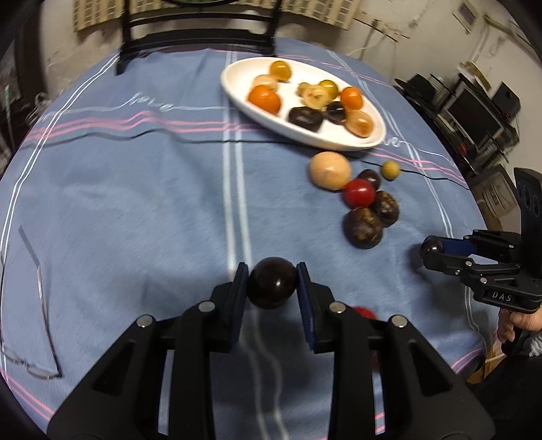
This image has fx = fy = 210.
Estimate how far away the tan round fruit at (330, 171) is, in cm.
21.5
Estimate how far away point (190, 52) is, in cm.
33.5
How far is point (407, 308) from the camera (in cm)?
16.0
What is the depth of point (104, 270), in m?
0.120
